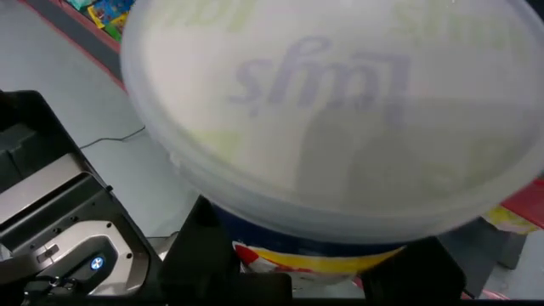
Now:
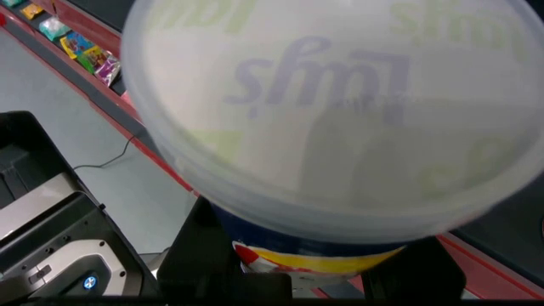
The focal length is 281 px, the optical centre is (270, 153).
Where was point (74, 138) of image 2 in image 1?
[95, 111]
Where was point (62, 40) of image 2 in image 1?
[89, 9]
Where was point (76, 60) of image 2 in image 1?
[103, 30]
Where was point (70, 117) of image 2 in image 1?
[91, 91]
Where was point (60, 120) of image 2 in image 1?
[81, 94]
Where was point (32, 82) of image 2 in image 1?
[54, 55]
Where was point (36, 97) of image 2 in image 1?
[57, 70]
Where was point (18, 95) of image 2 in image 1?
[40, 68]
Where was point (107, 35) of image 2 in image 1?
out of view
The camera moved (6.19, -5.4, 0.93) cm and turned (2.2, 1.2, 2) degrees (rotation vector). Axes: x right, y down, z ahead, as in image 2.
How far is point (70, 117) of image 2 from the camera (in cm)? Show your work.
In image 1: (91, 91)
Lens distortion: small
Corrected for the turn = (91, 91) rotated by (-2.2, -1.2, -2) degrees = (82, 108)
Disparity in x = 82 - 70 = 12 px
Pixels from centre = 82 - 270 = -188 px
Depth = (focal length × move right - pixels from centre × move ahead) / disparity = (281 × 6.19 - (-188) × 0.93) / 12 = (1739.39 - (-174.84)) / 12 = 1914.23 / 12 = 159.5 cm
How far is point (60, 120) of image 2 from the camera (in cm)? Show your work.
In image 1: (81, 94)
Lens distortion: small
Corrected for the turn = (81, 94) rotated by (-2.2, -1.2, -2) degrees = (72, 111)
Disparity in x = 72 - 60 = 12 px
Pixels from centre = 72 - 270 = -198 px
Depth = (focal length × move right - pixels from centre × move ahead) / disparity = (281 × 6.19 - (-198) × 0.93) / 12 = (1739.39 - (-184.14)) / 12 = 1923.53 / 12 = 160.3 cm
